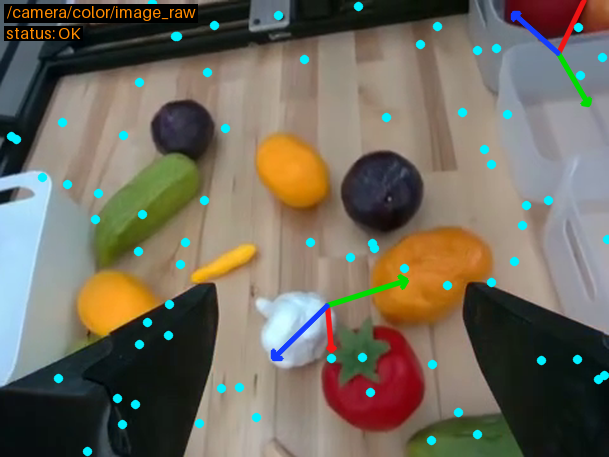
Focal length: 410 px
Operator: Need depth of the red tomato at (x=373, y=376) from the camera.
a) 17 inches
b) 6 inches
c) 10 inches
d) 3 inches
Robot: c) 10 inches
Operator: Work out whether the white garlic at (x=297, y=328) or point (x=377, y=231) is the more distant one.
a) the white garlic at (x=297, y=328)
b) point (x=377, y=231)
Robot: b) point (x=377, y=231)
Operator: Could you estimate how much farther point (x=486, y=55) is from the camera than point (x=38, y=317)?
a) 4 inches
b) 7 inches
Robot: a) 4 inches
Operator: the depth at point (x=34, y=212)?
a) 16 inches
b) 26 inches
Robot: a) 16 inches
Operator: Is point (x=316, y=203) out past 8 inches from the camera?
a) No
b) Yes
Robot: b) Yes
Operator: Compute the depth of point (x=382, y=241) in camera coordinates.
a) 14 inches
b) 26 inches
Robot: a) 14 inches
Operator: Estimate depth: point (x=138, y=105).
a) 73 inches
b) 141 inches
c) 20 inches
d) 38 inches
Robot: c) 20 inches
